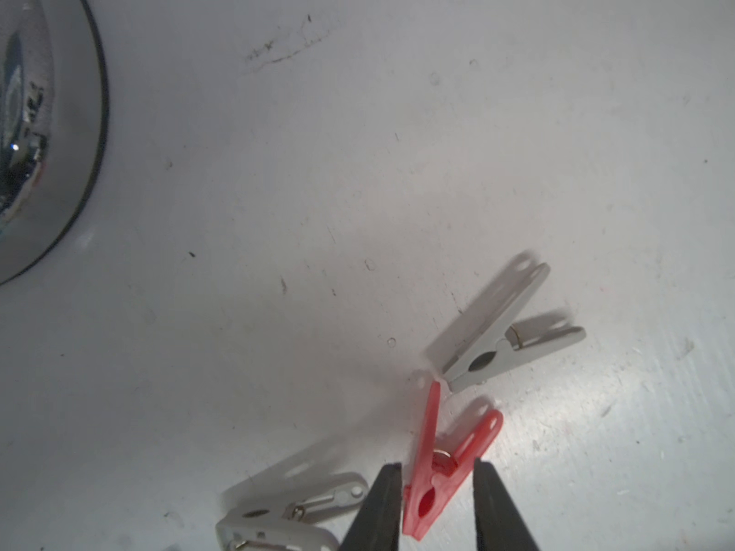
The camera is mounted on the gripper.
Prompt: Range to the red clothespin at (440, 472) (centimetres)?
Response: 11.9 centimetres.

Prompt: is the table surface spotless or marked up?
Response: it's marked up with small scuffs and specks.

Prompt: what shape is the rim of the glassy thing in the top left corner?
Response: curved, like part of a circle

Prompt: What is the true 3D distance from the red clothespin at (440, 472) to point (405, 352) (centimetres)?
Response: 4.7 centimetres.

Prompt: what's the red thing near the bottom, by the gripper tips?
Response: a clothespin

